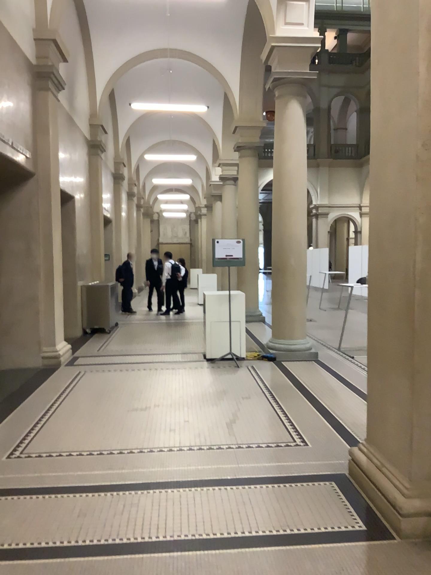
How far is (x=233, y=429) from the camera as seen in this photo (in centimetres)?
422

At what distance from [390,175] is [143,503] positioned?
2.51 meters

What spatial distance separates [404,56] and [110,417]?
3701 millimetres

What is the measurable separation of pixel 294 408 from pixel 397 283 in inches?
86.6

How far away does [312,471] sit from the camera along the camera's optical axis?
344cm

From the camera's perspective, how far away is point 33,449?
12.6ft

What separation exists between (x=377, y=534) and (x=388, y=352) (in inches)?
39.8

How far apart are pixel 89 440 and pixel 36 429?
575 millimetres

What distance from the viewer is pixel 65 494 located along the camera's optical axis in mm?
3145

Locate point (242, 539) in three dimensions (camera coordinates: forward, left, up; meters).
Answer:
(2.62, -0.15, -1.41)

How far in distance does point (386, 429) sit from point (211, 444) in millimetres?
1555

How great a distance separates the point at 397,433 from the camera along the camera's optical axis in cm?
279

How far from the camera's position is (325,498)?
121 inches

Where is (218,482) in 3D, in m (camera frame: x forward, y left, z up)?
(3.28, -0.02, -1.38)

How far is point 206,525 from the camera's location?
2754 millimetres

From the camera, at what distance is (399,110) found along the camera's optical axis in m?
2.72

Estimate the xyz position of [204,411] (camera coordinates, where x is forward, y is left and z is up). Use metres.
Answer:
(4.62, 0.10, -1.25)

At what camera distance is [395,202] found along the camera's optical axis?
2.81 meters
